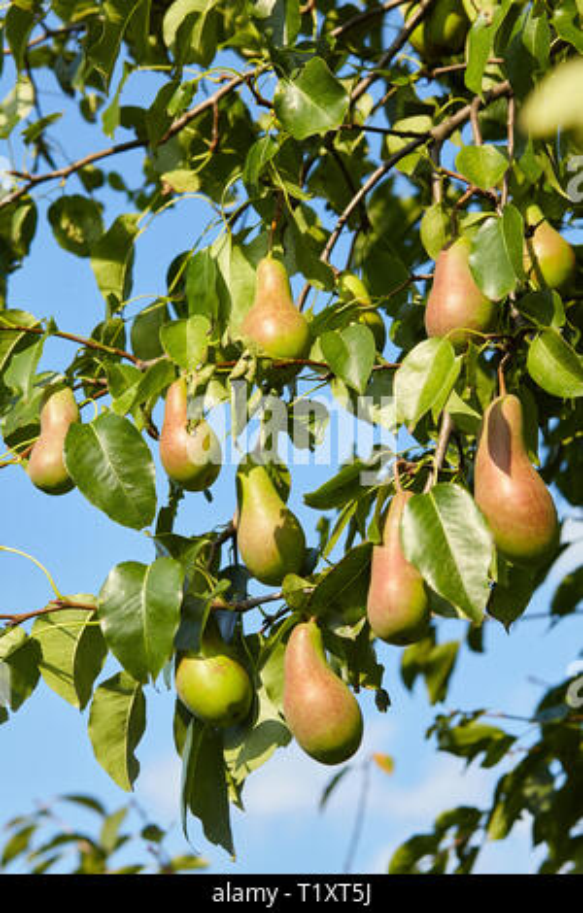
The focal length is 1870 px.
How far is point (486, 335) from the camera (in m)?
1.289
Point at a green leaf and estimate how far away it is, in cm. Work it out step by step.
Position in the image: (449, 546)
Endpoints: (430, 492), (479, 620)
Size in the image = sqrt((479 - 430)^2 + (620 - 492)^2) = 137 px
True size ≈ 8.6 cm
Distance from the camera = focal length * true size / size in the image = 1870 * 8.6 / 137 = 117.4 cm
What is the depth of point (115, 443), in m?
1.306
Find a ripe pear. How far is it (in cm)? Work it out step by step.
Position in the image: (512, 486)
Endpoints: (494, 401), (531, 562)
Size in the image = sqrt((531 - 494)^2 + (562 - 401)^2) = 165 px
True size ≈ 10.6 cm
Distance from the camera = focal length * true size / size in the image = 1870 * 10.6 / 165 = 120.1 cm
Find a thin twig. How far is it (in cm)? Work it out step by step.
Position in the image: (440, 449)
Endpoints: (426, 492), (449, 414)
Size in the image = sqrt((449 - 426)^2 + (492 - 414)^2) = 81 px
True size ≈ 5.6 cm
Distance from the camera = focal length * true size / size in the image = 1870 * 5.6 / 81 = 129.3 cm
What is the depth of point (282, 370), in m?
1.344
